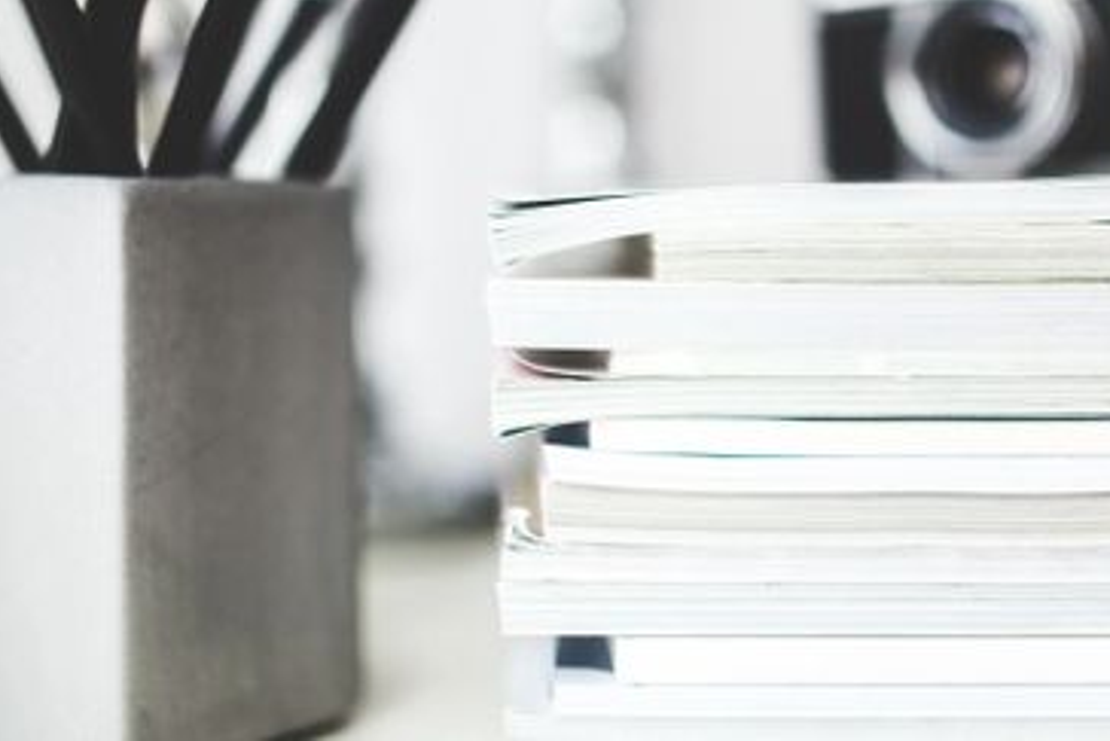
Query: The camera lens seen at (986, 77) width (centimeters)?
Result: Close to 5.2 cm.
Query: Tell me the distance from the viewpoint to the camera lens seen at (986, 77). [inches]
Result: 24.8 in.
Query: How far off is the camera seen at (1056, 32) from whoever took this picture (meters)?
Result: That's 0.603 m.
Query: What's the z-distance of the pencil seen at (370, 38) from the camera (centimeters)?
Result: The camera is 47.9 cm from the pencil seen at (370, 38).
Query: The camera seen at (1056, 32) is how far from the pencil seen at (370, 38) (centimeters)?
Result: Somewhere around 19.5 cm.
